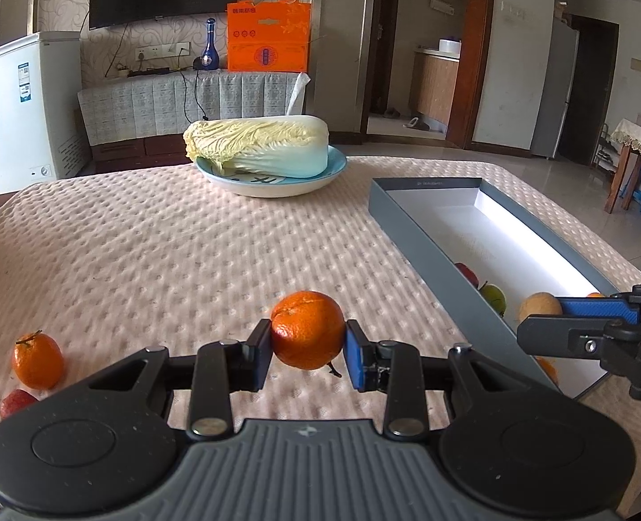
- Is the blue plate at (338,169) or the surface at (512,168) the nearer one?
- The blue plate at (338,169)
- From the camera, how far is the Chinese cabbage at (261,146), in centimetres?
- ~39.8 centimetres
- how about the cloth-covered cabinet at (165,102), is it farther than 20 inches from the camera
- Yes
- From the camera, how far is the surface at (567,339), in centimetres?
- ~11.5 centimetres
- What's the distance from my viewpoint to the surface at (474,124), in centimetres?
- ~240.1 centimetres
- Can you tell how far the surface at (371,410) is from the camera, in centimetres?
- ~18.8 centimetres
